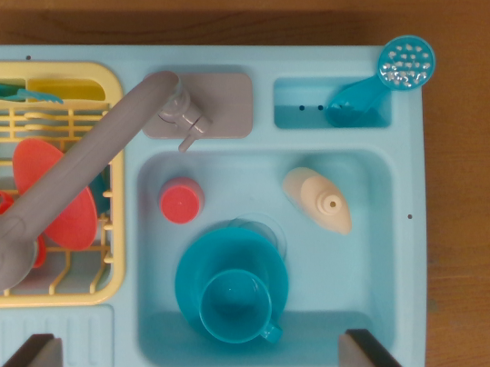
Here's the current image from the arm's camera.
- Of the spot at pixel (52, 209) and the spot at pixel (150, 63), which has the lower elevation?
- The spot at pixel (150, 63) is lower.
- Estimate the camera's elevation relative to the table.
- It's 20.7 in up.
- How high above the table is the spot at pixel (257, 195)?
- Its height is 1.4 in.
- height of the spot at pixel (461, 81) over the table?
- It's 0.0 in up.
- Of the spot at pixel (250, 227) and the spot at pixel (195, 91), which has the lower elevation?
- The spot at pixel (250, 227) is lower.
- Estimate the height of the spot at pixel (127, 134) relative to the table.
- Its height is 10.3 in.
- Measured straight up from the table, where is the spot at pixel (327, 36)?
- It's 0.0 in up.
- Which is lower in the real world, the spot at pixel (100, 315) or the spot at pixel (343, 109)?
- The spot at pixel (343, 109) is lower.
